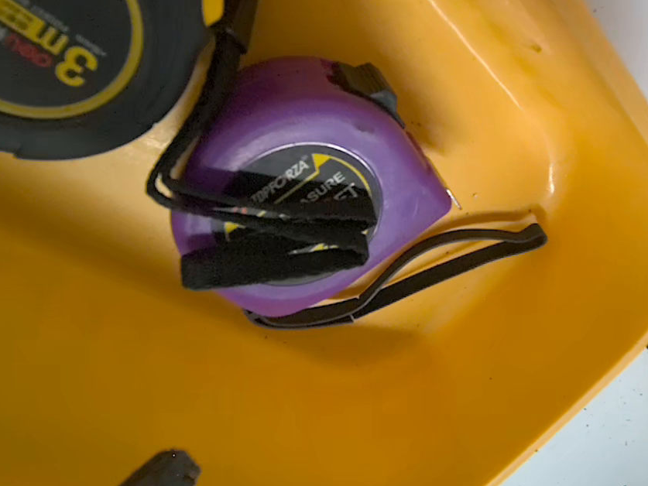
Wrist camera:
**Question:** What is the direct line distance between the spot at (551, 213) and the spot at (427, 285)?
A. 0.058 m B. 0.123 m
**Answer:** A

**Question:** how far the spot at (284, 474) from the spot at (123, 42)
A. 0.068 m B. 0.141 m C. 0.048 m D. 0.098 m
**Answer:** B

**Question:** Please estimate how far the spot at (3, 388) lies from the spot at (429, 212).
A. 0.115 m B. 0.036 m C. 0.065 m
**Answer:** A

